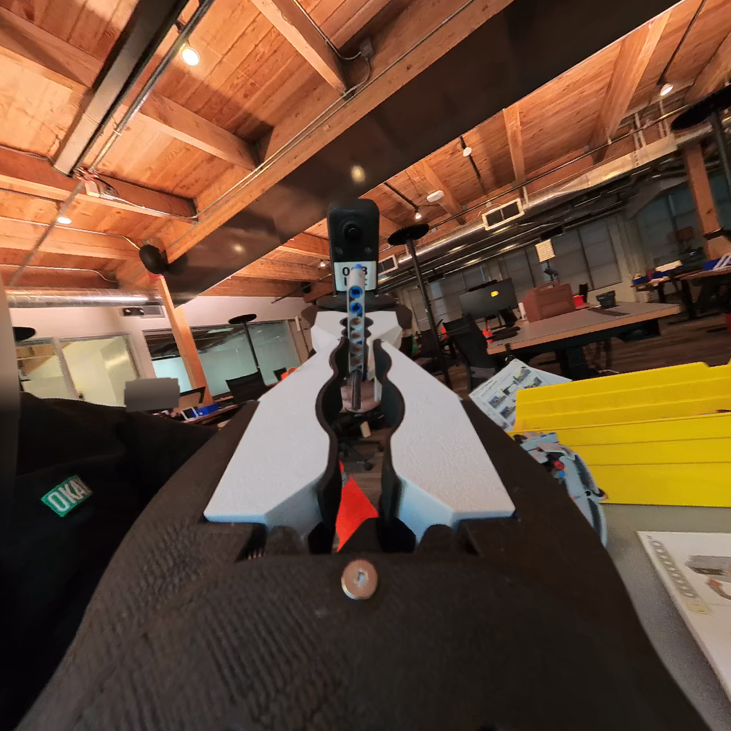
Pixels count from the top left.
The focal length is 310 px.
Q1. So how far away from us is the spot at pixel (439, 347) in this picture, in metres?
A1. 2.955

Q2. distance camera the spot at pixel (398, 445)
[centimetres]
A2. 7.9

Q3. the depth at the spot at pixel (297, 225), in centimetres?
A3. 339.2

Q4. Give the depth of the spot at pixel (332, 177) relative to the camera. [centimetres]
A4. 306.6

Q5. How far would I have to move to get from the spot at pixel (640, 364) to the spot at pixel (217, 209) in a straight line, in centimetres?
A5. 519.1

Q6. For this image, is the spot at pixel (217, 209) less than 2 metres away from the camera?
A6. no

